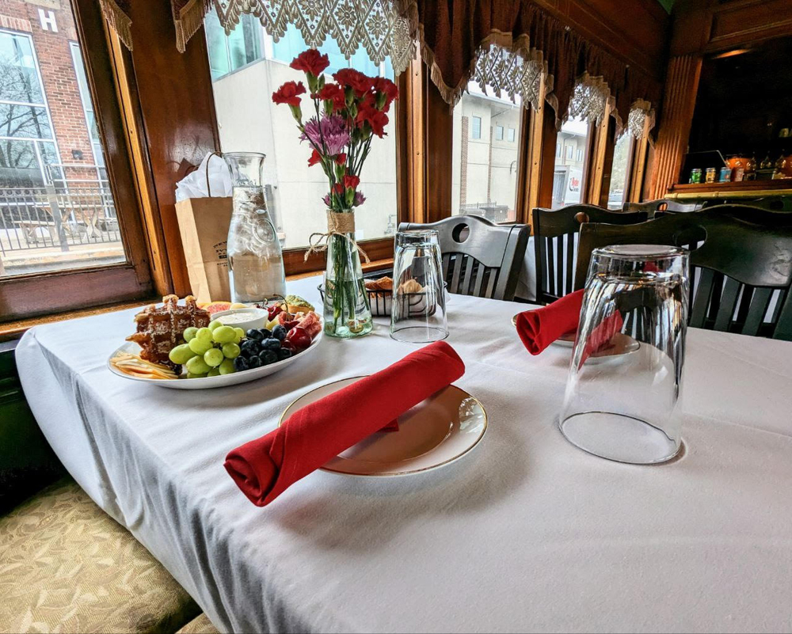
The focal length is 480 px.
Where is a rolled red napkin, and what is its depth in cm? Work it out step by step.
Location: (339, 422)
Edges: (237, 484), (455, 353)
Apparent span = sqrt((455 - 237)**2 + (484 - 353)**2) = 254 px
Real span ~ 19.4 cm
Distance from the camera = focal length * real span / apparent span = 480 * 19.4 / 254 = 36.7 cm
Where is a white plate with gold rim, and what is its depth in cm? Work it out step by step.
Location: (413, 437)
Edges: (278, 424), (485, 427)
Apparent span = sqrt((485 - 278)**2 + (427 - 424)**2) = 207 px
Real span ~ 16.7 cm
Distance from the camera = focal length * real span / apparent span = 480 * 16.7 / 207 = 38.7 cm
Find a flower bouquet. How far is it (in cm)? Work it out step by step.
Location: (341, 168)
Edges: (325, 56), (348, 336)
Apparent span = sqrt((348 - 325)**2 + (336 - 56)**2) = 281 px
Real span ~ 34.5 cm
Distance from the camera = focal length * real span / apparent span = 480 * 34.5 / 281 = 58.9 cm
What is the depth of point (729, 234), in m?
0.730
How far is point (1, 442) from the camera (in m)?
0.864
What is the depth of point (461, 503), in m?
0.332
